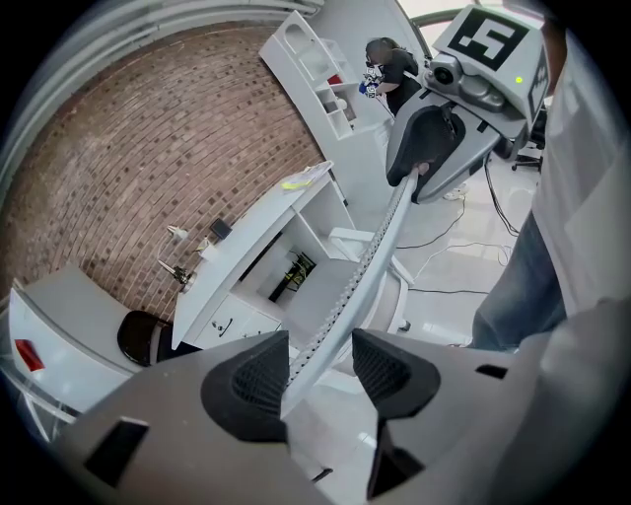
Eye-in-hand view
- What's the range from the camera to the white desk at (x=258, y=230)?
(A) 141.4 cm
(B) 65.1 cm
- B
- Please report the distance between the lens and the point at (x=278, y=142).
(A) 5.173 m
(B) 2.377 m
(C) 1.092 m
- C
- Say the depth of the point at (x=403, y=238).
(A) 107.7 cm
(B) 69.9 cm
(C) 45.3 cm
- A
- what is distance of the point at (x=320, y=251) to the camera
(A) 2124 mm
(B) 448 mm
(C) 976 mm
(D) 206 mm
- C
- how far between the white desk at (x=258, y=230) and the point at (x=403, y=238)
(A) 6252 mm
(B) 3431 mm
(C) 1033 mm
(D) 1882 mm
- C
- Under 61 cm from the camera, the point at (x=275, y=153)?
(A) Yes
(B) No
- B
